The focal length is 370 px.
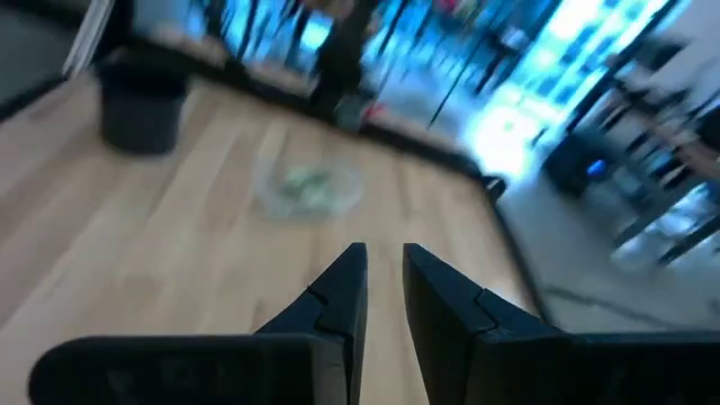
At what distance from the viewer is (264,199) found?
0.482 metres

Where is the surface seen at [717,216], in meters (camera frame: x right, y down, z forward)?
(2.980, 0.133, 3.005)

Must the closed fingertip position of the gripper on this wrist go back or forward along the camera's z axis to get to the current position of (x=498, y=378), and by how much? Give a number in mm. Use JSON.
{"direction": "back", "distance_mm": 58}

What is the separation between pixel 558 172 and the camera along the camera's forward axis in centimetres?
352.5

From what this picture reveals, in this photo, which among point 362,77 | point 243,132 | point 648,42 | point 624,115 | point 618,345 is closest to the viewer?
point 618,345

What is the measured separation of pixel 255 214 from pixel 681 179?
3851 millimetres

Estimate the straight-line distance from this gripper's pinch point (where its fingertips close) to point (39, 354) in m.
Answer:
0.305

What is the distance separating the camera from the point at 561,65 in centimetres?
414.5

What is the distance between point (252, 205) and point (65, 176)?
198 mm

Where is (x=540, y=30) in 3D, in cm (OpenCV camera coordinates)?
(201.5, -187.4, 400.1)

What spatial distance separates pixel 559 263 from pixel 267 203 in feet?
8.511

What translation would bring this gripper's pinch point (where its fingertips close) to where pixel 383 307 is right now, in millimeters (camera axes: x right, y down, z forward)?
(19, 108, 322)

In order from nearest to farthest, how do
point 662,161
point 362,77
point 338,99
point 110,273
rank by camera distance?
point 110,273, point 362,77, point 338,99, point 662,161

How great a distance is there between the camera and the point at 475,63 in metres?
4.226

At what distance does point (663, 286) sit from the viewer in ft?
9.457

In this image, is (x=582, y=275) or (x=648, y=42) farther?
(x=648, y=42)

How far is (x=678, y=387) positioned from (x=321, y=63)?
0.666 m

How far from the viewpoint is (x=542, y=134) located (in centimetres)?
443.1

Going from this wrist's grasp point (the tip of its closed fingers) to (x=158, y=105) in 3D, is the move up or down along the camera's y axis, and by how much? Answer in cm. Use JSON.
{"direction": "up", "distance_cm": 12.6}

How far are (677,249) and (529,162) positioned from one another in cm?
146.3

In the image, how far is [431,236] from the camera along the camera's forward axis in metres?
0.577

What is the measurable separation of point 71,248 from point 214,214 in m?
0.139

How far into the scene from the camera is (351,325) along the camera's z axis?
62 millimetres

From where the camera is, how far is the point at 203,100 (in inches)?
23.59

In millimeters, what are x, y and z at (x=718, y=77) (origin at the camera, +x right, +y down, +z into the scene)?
(3747, -1284, 3774)

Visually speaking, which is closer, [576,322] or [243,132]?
[243,132]

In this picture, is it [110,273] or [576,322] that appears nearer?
[110,273]
